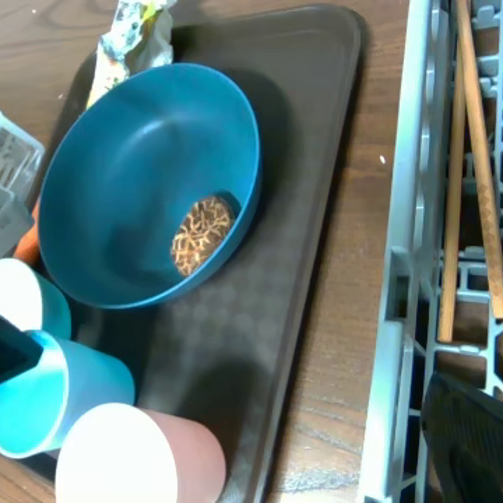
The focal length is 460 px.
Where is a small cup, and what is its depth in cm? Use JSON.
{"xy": [143, 454], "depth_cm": 23.0}
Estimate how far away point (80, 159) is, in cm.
40.7
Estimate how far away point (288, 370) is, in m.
0.287
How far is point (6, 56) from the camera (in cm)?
60.9
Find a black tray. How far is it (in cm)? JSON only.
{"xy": [204, 347], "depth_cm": 32.6}
